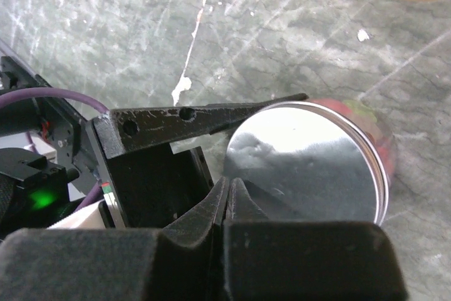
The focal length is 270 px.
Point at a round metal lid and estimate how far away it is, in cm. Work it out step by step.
Location: (297, 150)
Endpoints: (224, 158), (371, 163)
Apparent size = √((371 - 224)² + (163 - 158)²) = 147 px
Actual size ≈ 7.3 cm
Depth = focal length × actual size / apparent size = 270 × 7.3 / 147 = 13.4 cm
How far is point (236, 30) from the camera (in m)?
0.20
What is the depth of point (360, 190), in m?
0.12
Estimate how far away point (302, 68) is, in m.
0.18
